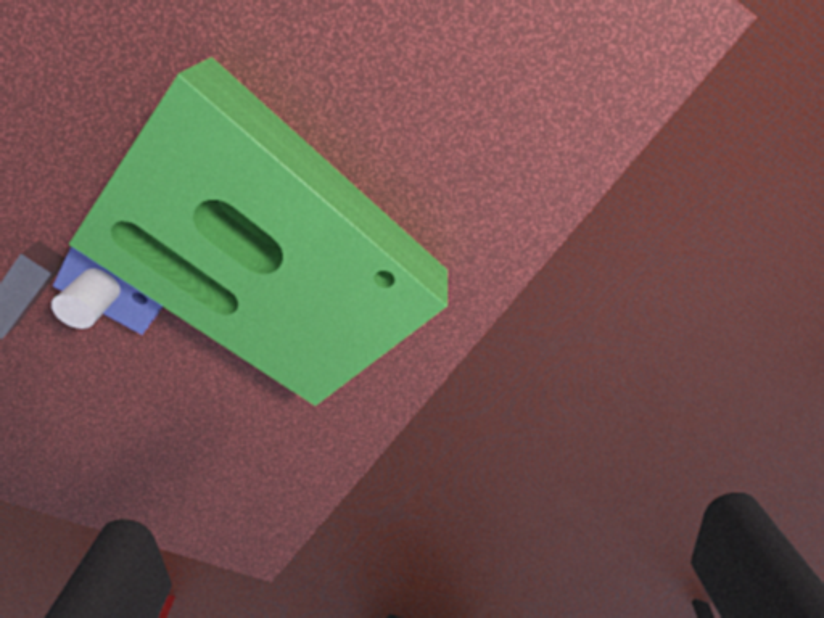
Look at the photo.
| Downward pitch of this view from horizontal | 54 deg |
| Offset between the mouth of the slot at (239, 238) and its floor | 4.0 centimetres |
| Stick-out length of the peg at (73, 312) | 3.6 centimetres |
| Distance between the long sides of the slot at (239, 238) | 3.5 centimetres |
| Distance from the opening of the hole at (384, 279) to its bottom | 1.3 centimetres |
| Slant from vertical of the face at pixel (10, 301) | 90 deg |
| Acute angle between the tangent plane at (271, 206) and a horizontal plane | 0 deg |
